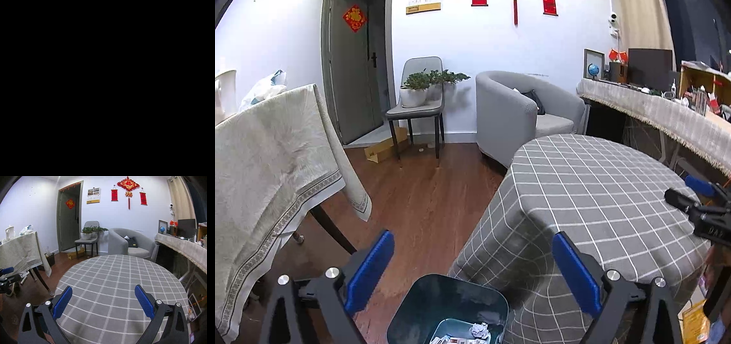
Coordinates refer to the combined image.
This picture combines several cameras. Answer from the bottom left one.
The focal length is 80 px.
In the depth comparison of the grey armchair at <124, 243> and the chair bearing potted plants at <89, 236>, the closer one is the grey armchair.
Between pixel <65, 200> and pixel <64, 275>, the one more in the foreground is pixel <64, 275>.
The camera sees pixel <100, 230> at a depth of 1.456 m.
